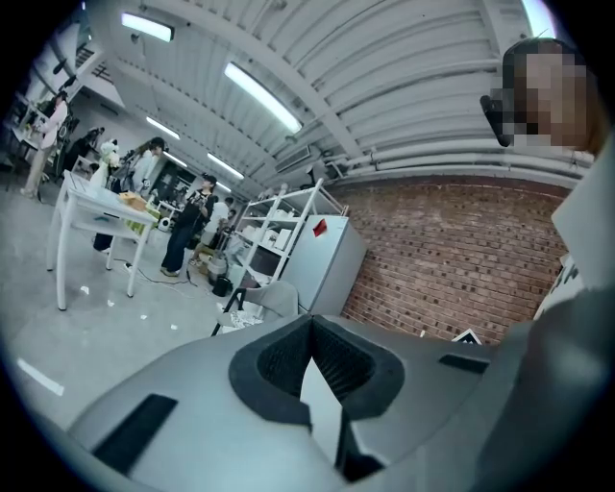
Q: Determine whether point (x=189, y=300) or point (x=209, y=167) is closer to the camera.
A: Point (x=189, y=300).
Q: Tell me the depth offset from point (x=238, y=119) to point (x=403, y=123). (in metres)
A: Approximately -0.90 metres.
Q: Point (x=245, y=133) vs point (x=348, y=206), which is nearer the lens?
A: Point (x=348, y=206).
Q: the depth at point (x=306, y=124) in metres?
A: Approximately 1.71 metres.
